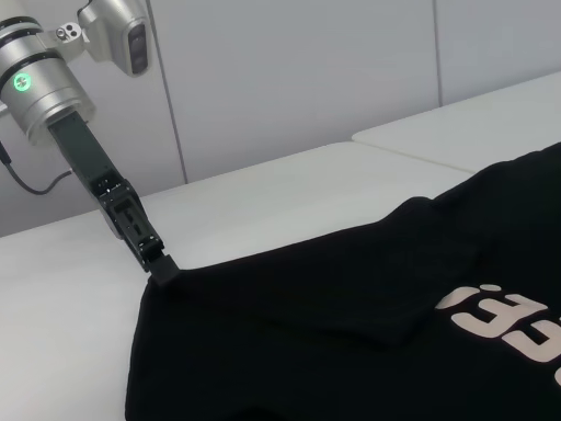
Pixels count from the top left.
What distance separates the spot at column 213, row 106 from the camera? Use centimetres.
86.5 cm.
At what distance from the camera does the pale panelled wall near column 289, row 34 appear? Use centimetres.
87.6 cm.
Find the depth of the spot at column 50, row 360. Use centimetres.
46.8 cm.
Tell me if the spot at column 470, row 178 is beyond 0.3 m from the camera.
Yes.
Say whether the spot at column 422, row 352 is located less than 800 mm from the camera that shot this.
Yes.
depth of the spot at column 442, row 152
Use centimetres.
78.1 cm.
